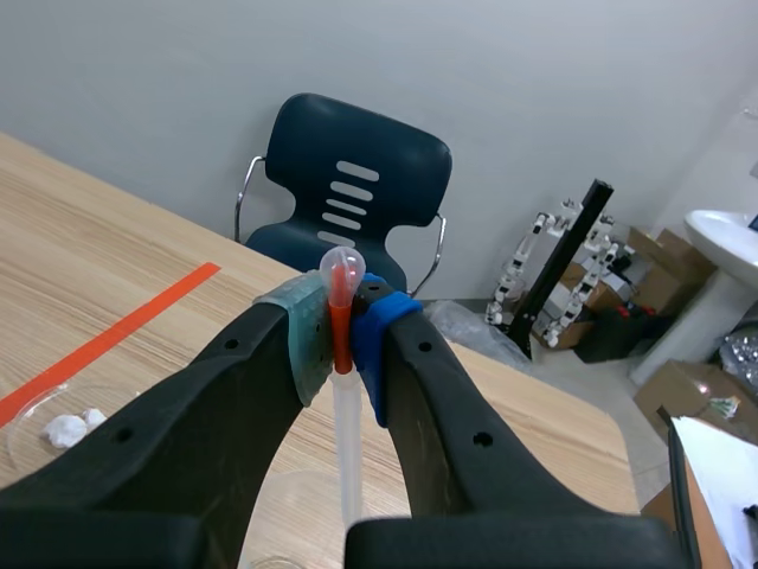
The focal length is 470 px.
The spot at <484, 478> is 30 cm above the table.
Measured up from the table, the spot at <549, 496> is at 30 cm.
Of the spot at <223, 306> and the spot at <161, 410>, the spot at <161, 410> is higher.
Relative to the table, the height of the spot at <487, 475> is 30 cm.
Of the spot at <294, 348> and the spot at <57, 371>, the spot at <294, 348> is higher.
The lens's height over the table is 35 cm.
